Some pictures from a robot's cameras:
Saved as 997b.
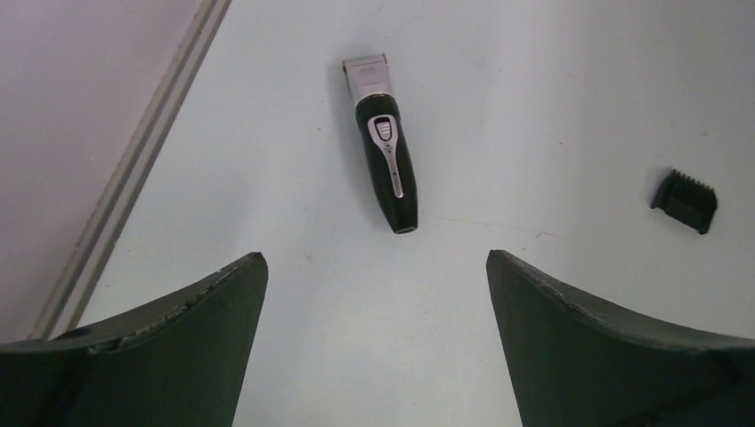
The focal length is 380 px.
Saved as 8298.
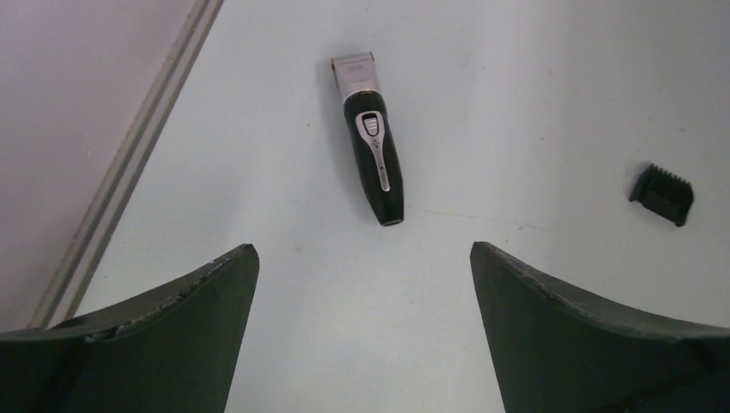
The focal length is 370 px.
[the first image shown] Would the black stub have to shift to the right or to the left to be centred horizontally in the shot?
left
